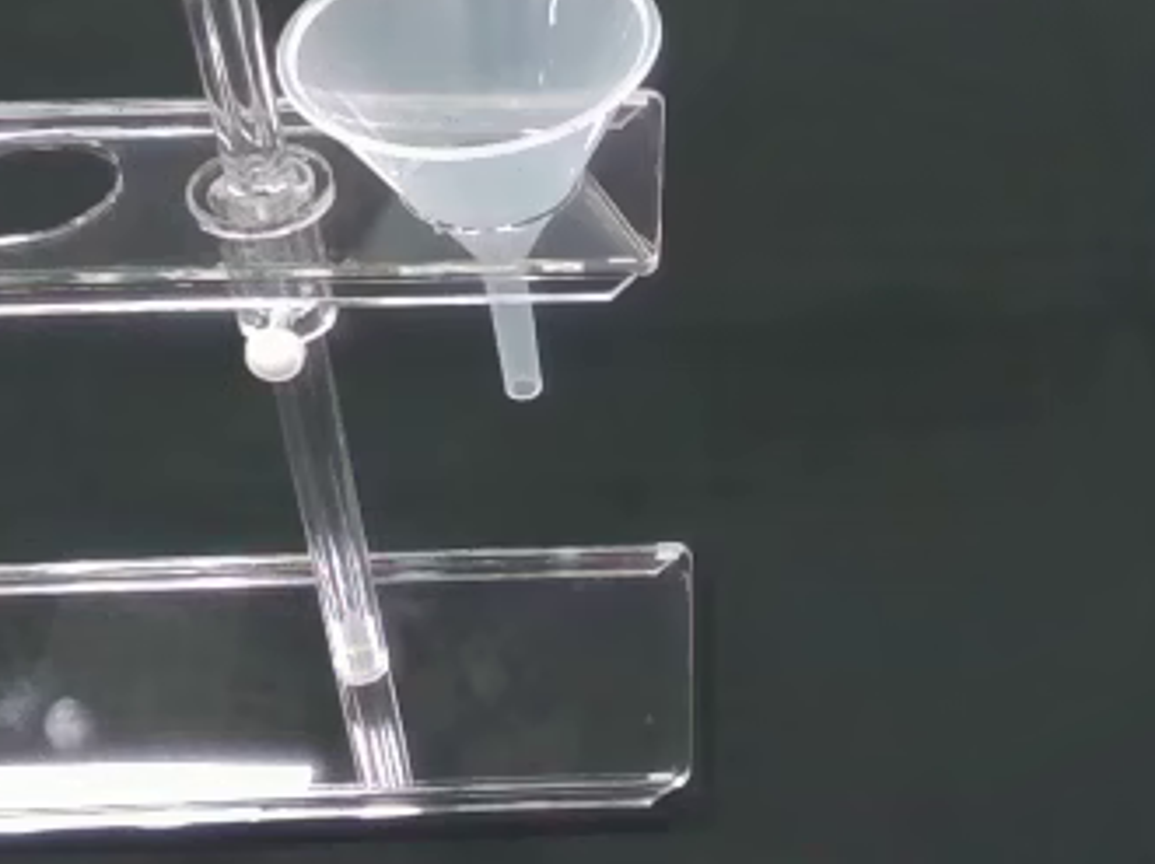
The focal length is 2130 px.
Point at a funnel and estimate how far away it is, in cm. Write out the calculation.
Location: (474, 96)
Endpoints: (407, 208), (658, 17)
Span in the image = √((658 − 407)² + (208 − 17)²) = 315 px
True span ≈ 7.4 cm
Depth = focal length × true span ÷ span in the image = 2130 × 7.4 ÷ 315 = 50.0 cm
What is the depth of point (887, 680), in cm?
64.6
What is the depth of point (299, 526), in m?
0.70
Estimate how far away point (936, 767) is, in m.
0.62
